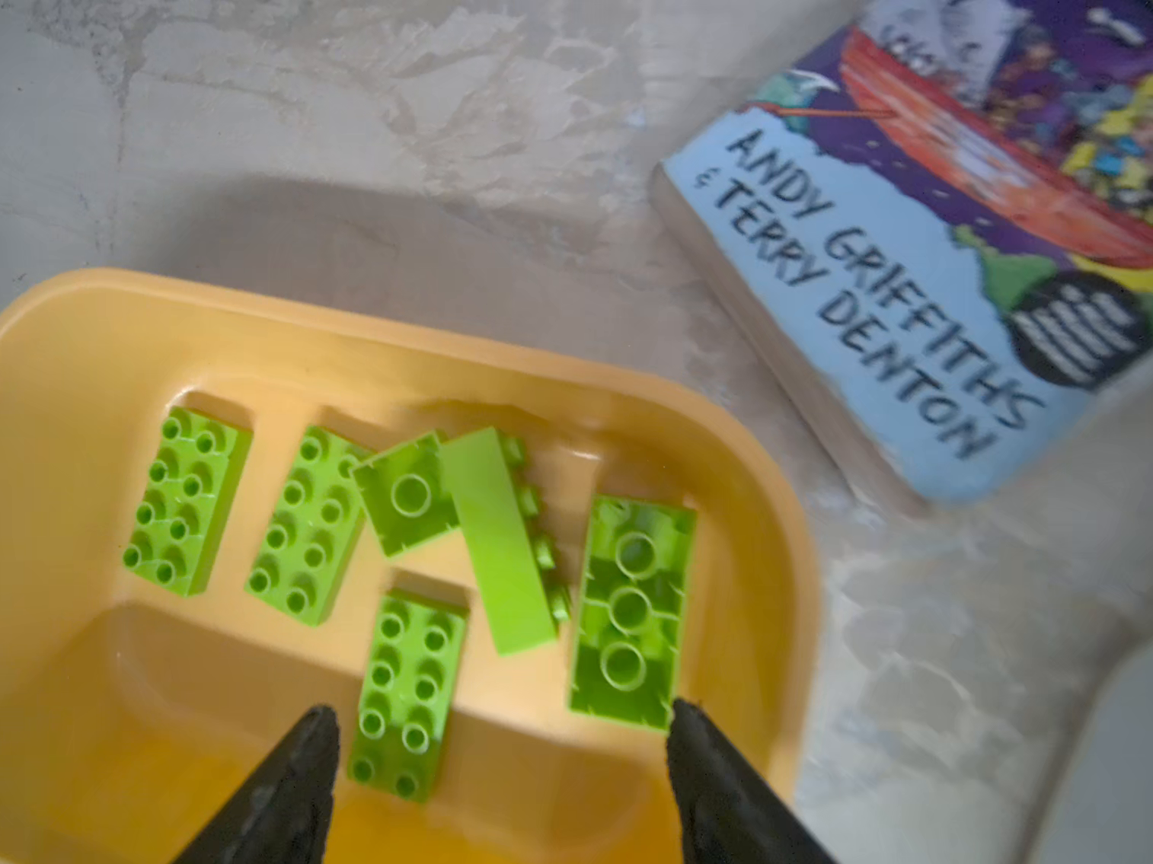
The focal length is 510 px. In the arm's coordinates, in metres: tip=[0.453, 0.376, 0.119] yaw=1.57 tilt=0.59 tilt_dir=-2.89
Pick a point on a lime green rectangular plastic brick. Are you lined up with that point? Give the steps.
Lime green rectangular plastic brick: at (417, 642)
Going straight down, the gripper lands at: (539, 653)
Error right in the image ≈ -0.046 m
Error up in the image ≈ -0.004 m
Image right, in the arm's axes = (cos(yaw), sin(yaw)) = (cos(1.57), sin(1.57)) = (0.001, 1.000)
Image up, in the arm's axes = (-sin(yaw), cos(yaw)) = (-1.000, 0.001)
Move = error right × image right + error up × image up = -0.046 × (0.001, 1.000) + (-0.004) × (-1.000, 0.001) = (0.004, -0.046) m
New position = tip + move = (0.453, 0.376) + (0.004, -0.046) = (0.457, 0.330) m
Length of the move = √(0.004² + (-0.046)²) = 0.046 m
Lined up (within 0.02 m)? 0.046 ≥ 0.02, so no
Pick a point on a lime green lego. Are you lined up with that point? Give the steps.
Lime green lego: at (194, 473)
Going straight down, the gripper lands at: (539, 653)
Error right in the image ≈ -0.135 m
Error up in the image ≈ 0.052 m
Image right, in the arm's axes = (cos(yaw), sin(yaw)) = (cos(1.57), sin(1.57)) = (0.001, 1.000)
Image up, in the arm's axes = (-sin(yaw), cos(yaw)) = (-1.000, 0.001)
Move = error right × image right + error up × image up = -0.135 × (0.001, 1.000) + 0.052 × (-1.000, 0.001) = (-0.052, -0.135) m
New position = tip + move = (0.453, 0.376) + (-0.052, -0.135) = (0.401, 0.241) m
Length of the move = √((-0.052)² + (-0.135)²) = 0.145 m
Lined up (within 0.02 m)? 0.145 ≥ 0.02, so no
